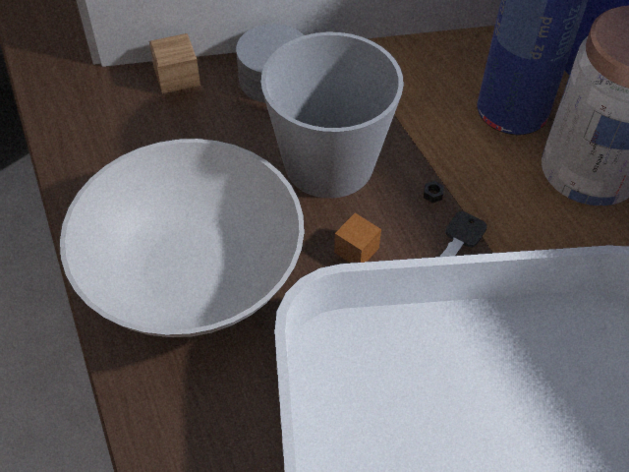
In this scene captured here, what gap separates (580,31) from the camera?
62.0 cm

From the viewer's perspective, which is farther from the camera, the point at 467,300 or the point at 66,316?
the point at 66,316

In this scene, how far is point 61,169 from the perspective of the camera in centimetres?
59.0

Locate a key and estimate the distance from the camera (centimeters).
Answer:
[463,232], 55.7 centimeters

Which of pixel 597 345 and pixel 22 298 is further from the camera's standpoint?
pixel 22 298

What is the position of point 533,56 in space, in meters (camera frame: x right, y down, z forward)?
(0.143, -0.117, 0.548)

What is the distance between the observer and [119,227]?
1.777 ft

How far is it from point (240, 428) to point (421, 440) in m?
0.102

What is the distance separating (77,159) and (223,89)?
122 mm

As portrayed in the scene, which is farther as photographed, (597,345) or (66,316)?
(66,316)

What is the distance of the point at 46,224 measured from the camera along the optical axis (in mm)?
1574

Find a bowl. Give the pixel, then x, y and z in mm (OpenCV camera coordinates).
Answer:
(182, 237), at (-87, 1, 552)

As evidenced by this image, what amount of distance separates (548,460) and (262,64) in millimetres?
334

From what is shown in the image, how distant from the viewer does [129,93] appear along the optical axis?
635mm

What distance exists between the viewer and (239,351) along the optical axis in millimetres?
507

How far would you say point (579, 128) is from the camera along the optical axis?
52.7 cm

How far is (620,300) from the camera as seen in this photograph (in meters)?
0.527

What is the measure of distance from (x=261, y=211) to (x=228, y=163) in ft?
0.128

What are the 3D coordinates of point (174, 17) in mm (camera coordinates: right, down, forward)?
(-104, -163, 625)
